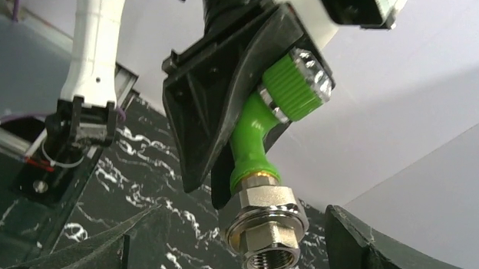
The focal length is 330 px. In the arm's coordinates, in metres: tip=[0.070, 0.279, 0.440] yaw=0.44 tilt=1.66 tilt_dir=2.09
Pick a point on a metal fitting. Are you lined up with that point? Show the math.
Metal fitting: at (262, 218)
Where the gripper would land if lowered straight down: (244, 212)
Error right in the image ≈ 0.005 m
Error up in the image ≈ -0.005 m
Image right, in the arm's axes = (cos(yaw), sin(yaw)) = (cos(0.44), sin(0.44)) = (0.905, 0.426)
Image up, in the arm's axes = (-sin(yaw), cos(yaw)) = (-0.426, 0.905)
Move = error right * image right + error up * image up = 0.005 * (0.905, 0.426) + (-0.005) * (-0.426, 0.905) = (0.007, -0.002) m
New position = tip + move = (0.070, 0.279) + (0.007, -0.002) = (0.077, 0.277) m
Length of the move = sqrt(0.007^2 + (-0.002)^2) = 0.007 m
Lined up (within 0.02 m)? 0.007 < 0.02, so yes
